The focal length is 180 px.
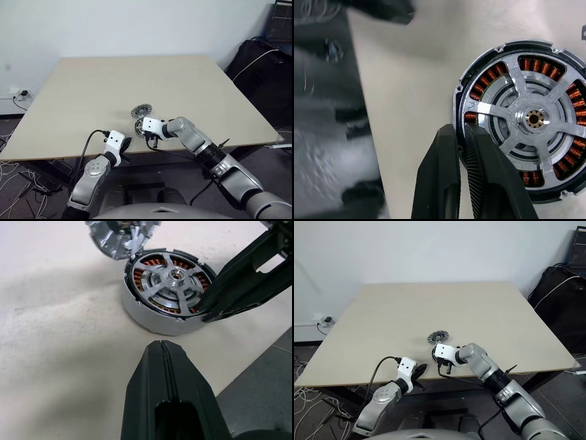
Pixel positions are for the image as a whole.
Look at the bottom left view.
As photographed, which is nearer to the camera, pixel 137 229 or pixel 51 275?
pixel 137 229

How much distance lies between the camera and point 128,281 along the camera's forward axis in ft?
0.522

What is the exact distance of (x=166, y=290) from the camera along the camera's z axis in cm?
16.1

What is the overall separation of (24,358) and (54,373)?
0.029 meters

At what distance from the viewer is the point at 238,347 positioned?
0.160 metres

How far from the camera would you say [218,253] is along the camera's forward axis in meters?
0.265

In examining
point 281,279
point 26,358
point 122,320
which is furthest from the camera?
point 122,320

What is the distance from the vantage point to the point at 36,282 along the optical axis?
198 millimetres

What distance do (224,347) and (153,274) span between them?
92mm

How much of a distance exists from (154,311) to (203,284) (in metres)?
0.064

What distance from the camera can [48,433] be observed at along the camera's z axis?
0.108 m

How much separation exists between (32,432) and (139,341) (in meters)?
0.097

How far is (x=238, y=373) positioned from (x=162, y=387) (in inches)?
4.31

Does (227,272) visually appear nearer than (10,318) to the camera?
Yes

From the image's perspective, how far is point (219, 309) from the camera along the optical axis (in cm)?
13.6

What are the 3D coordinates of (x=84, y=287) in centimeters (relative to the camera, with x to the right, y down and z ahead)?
(-6.8, -4.9, 19.7)

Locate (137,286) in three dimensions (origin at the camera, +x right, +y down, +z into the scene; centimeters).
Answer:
(-0.7, -3.9, 15.7)

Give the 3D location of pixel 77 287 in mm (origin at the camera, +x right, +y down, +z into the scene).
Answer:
(-75, -48, 196)

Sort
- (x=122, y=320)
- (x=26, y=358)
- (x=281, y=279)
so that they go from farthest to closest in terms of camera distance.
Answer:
(x=122, y=320) > (x=26, y=358) > (x=281, y=279)

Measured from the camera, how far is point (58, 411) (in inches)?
4.56

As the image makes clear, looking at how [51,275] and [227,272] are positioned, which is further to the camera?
[51,275]

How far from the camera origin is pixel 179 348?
0.275 feet
